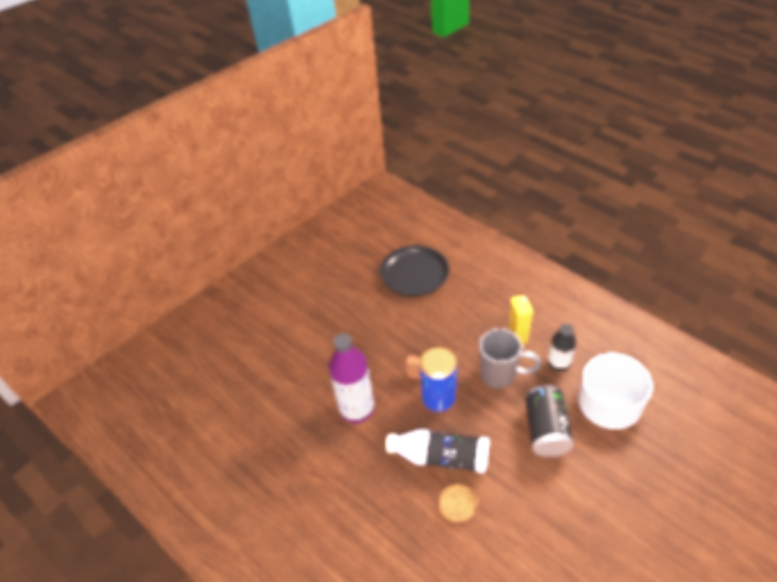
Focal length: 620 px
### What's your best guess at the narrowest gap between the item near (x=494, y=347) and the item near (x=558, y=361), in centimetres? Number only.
3.9

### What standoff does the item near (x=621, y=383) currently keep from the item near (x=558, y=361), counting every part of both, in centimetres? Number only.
4.3

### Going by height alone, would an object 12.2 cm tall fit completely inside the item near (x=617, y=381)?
Nope.

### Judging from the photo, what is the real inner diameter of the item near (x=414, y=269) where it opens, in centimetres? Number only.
15.0

